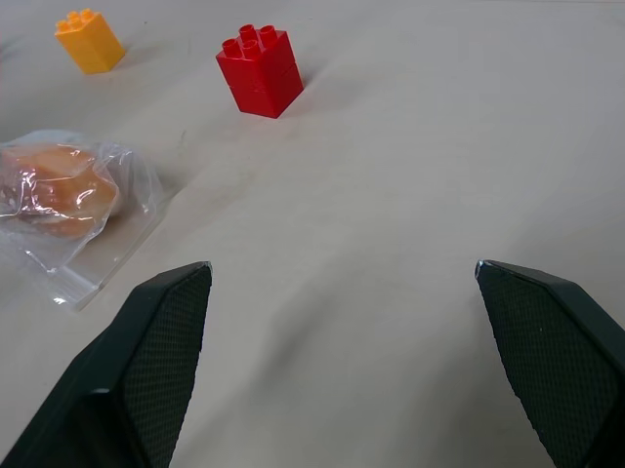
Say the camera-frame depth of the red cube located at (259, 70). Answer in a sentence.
The depth of the red cube located at (259, 70) is 20.8 centimeters.
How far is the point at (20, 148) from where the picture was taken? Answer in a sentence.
From the lens, the point at (20, 148) is about 19.5 centimeters away.
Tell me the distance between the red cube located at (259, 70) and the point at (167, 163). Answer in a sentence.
The vector from the red cube located at (259, 70) to the point at (167, 163) has a length of 7.4 centimeters.
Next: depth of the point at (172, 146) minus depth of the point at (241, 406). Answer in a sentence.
The point at (172, 146) sits deeper in the scene than the point at (241, 406), by 11.0 centimeters.
